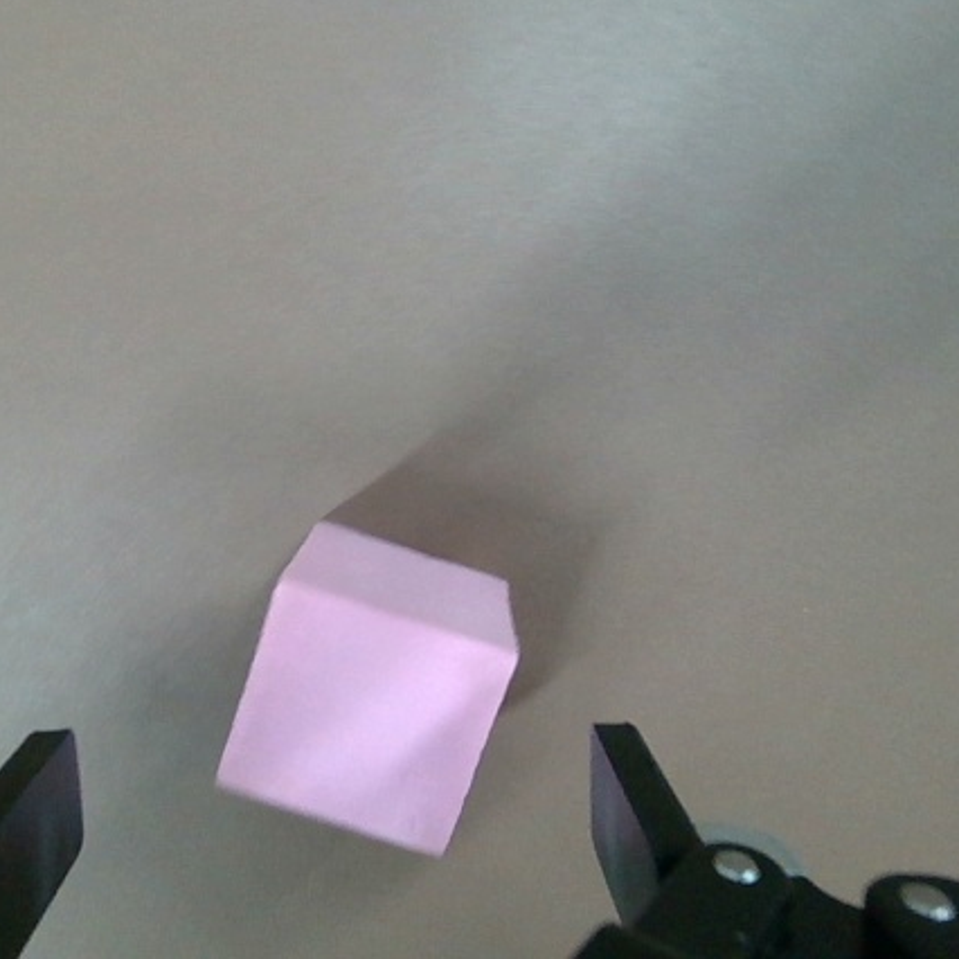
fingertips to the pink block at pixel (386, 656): 5.2 centimeters
